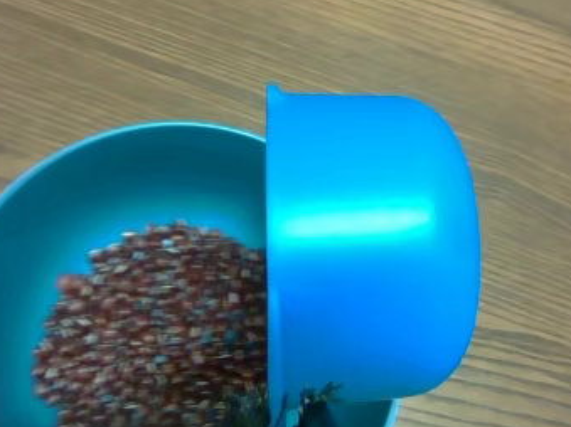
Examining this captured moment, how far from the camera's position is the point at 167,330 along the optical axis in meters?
0.243

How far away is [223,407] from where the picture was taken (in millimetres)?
241

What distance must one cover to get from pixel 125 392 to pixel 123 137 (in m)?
0.109

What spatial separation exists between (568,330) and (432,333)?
0.945 feet

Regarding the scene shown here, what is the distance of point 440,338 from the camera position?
9.7 centimetres

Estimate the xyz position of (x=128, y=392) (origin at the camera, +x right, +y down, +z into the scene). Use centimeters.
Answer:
(-6.7, 7.7, 23.4)

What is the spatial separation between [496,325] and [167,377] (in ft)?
0.659

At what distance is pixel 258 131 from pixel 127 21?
0.375 ft

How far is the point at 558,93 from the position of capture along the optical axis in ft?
1.327

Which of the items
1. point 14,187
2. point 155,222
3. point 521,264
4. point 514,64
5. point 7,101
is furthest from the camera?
point 514,64

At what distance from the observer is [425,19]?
1.334 ft

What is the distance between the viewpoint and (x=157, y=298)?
0.247 meters

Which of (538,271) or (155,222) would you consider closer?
(155,222)

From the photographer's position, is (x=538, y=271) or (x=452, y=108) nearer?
(x=538, y=271)

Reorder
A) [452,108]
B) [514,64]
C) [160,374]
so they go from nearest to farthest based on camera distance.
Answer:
[160,374] → [452,108] → [514,64]

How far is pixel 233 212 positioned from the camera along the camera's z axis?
26.3 centimetres

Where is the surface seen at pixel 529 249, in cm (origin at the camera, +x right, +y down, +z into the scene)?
(15.9, 2.4, 35.2)

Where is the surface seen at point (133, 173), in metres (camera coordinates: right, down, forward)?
(-0.066, -0.017, 0.238)

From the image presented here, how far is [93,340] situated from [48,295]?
0.093ft

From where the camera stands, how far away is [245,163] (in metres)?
0.238

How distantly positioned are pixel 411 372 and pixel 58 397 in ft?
0.603

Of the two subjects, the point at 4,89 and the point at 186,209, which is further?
the point at 4,89

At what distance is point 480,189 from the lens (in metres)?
0.362
